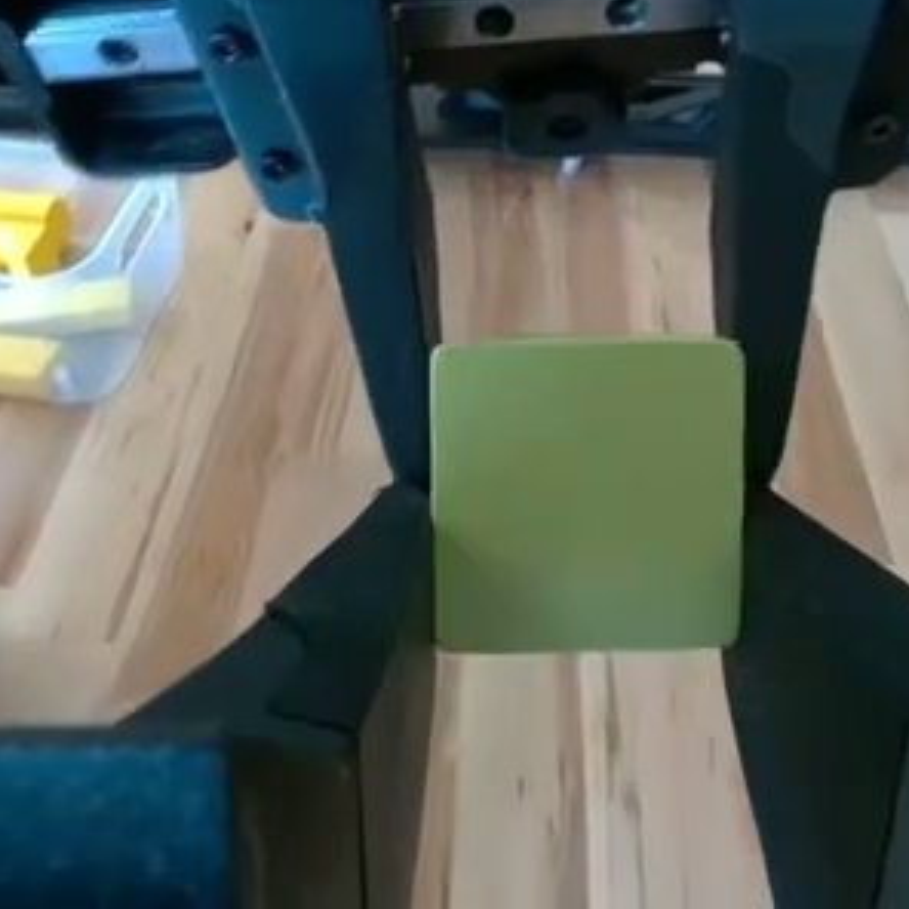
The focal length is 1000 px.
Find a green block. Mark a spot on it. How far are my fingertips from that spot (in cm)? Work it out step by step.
Where the fingertips would meet: pixel (578, 539), depth ≈ 11.0 cm
Green block: pixel (585, 428), depth ≈ 9.5 cm
Forward = object depth - fingertip depth = 9.5 - 11.0 = -1.5 cm
Right of the fingertips ≈ -0.1 cm
Down from the fingertips ≈ -1.3 cm
Straight-line distance = √(forward² + right² + down²) = √((-1.5)² + (-0.1)² + (-1.3)²) = 2.0 cm
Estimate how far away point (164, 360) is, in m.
0.481
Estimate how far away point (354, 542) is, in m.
0.089
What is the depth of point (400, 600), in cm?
7.8
